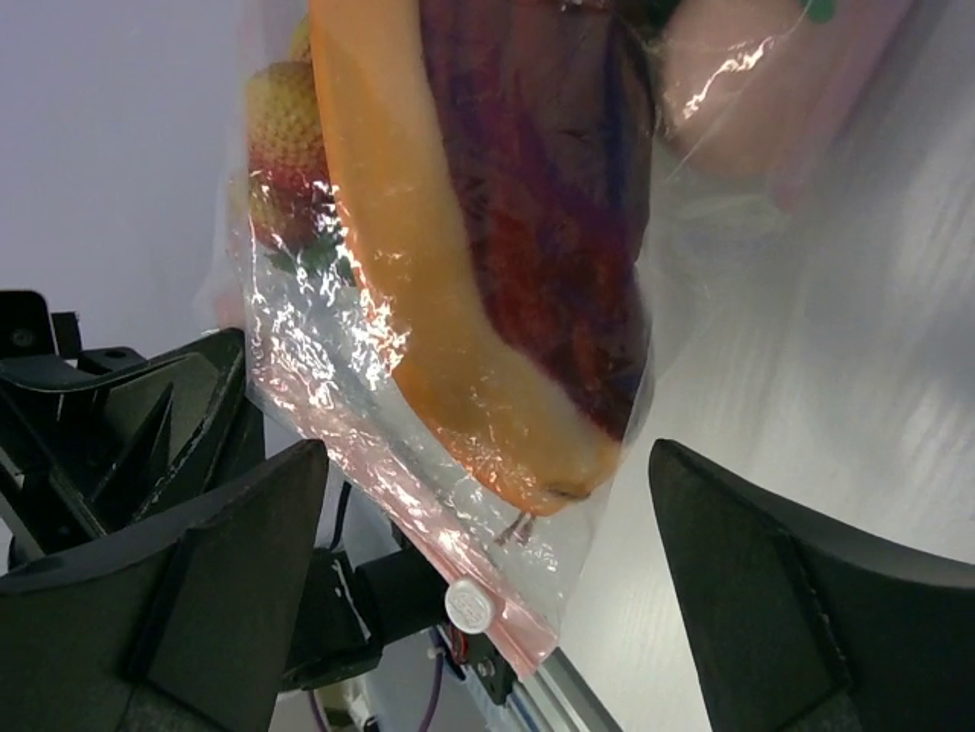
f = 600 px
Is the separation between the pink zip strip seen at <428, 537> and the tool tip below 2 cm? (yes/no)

no

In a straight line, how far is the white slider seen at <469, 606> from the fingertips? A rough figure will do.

5 cm

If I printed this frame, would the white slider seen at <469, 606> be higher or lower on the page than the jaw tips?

lower

